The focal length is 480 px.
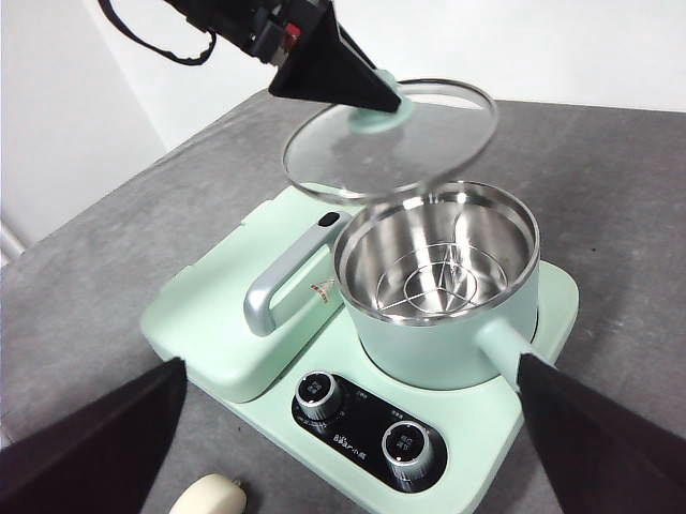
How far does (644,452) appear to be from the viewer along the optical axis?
0.251ft

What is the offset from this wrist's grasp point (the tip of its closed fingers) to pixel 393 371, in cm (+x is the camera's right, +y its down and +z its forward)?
(3.2, 6.2, 25.8)

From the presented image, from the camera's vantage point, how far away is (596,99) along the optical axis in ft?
2.310

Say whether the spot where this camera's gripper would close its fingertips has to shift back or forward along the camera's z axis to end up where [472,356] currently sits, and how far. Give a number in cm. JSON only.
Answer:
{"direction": "forward", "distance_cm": 21.7}

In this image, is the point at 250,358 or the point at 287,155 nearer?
the point at 287,155

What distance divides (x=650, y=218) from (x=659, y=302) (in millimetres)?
120

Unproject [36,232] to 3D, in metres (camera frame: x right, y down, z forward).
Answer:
(-0.916, -0.066, 1.413)

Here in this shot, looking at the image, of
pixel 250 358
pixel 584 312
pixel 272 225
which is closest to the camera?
pixel 250 358

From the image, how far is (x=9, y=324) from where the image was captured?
670 millimetres

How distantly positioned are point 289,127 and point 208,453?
636 millimetres

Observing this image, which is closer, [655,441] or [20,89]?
[655,441]

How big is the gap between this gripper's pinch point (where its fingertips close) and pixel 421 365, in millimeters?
243

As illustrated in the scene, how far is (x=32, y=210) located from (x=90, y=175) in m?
0.187

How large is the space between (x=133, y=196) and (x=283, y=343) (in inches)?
23.17

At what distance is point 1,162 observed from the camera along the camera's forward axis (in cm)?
128.7

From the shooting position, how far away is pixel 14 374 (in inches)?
23.27

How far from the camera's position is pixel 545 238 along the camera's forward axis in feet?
1.762

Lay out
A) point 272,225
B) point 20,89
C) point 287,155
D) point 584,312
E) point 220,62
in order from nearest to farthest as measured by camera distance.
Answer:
point 287,155 < point 584,312 < point 272,225 < point 220,62 < point 20,89

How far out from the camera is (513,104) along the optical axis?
0.768m

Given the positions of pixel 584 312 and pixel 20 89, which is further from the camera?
pixel 20 89

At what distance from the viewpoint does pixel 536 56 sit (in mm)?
719

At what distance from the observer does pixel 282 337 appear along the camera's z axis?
41.2cm

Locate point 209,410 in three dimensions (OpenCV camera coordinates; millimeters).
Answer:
(-141, 154, 480)

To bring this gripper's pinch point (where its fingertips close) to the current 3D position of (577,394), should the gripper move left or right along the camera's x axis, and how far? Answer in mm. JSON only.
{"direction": "right", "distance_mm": 44}

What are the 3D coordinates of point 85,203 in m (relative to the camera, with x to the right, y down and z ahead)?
(-0.816, -0.158, 1.489)

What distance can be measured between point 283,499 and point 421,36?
72.5 centimetres

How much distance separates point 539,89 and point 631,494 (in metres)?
0.768
